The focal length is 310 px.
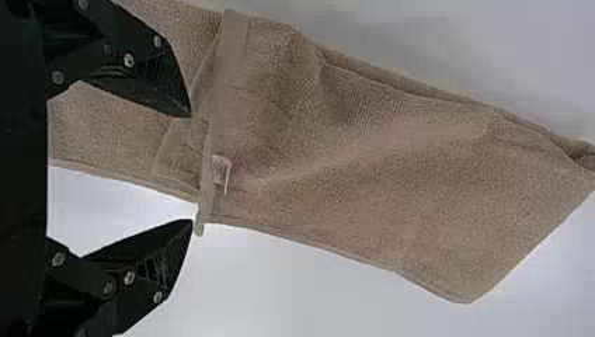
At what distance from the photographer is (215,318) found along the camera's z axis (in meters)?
0.389

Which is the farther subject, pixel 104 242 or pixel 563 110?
pixel 104 242

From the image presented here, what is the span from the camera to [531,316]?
1.143 feet

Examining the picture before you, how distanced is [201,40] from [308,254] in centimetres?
22.4

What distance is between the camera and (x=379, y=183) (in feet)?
0.871

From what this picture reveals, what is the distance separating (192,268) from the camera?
0.344 m

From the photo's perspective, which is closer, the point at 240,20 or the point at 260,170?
the point at 240,20

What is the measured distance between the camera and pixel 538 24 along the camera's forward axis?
200 millimetres

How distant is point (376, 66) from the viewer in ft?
0.724

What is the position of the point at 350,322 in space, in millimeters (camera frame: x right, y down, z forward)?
(59, 191, 374)

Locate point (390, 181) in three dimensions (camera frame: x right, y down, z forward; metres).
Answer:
(0.077, 0.013, 0.265)

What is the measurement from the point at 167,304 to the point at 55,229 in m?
0.153

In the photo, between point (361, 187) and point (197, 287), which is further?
point (197, 287)

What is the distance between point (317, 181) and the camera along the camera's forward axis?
0.267m

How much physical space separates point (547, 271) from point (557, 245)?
0.037 meters

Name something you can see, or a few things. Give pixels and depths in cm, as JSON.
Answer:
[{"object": "towel", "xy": [392, 183], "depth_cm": 26.5}]

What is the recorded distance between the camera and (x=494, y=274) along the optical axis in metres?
0.287

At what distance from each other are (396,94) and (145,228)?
0.279 metres
